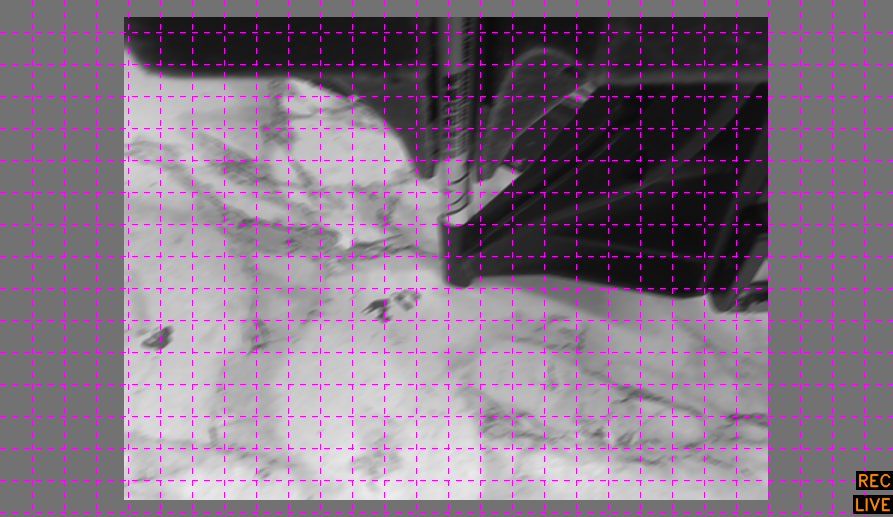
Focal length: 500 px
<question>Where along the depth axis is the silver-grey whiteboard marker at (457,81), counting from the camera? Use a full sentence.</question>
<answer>Along the camera's viewing axis, the silver-grey whiteboard marker at (457,81) is 10.0 centimetres out.</answer>
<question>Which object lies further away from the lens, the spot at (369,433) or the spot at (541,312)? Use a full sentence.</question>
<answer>From the camera's viewpoint, the farther of the spot at (369,433) and the spot at (541,312) is the spot at (541,312).</answer>
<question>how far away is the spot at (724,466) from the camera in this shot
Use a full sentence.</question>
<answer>The distance between the lens and the spot at (724,466) is 18.5 centimetres.</answer>
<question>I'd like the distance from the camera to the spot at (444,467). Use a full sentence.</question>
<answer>The camera depth at the spot at (444,467) is 16.8 centimetres.</answer>
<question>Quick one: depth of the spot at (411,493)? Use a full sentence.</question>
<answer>From the viewpoint of this photo, the spot at (411,493) is 16.3 centimetres away.</answer>
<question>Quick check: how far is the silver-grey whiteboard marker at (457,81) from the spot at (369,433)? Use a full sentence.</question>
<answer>The straight-line distance between the silver-grey whiteboard marker at (457,81) and the spot at (369,433) is 12.1 centimetres.</answer>
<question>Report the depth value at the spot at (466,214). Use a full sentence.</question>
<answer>Seen from the camera, the spot at (466,214) lies at a depth of 16.6 centimetres.</answer>
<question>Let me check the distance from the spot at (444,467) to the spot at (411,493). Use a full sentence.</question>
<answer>From the spot at (444,467) to the spot at (411,493) it is 1.3 centimetres.</answer>
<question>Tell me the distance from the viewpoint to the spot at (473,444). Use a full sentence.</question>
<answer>The camera sees the spot at (473,444) at a depth of 17.4 centimetres.</answer>
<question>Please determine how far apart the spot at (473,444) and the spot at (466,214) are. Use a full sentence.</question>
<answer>The vector from the spot at (473,444) to the spot at (466,214) has a length of 7.9 centimetres.</answer>
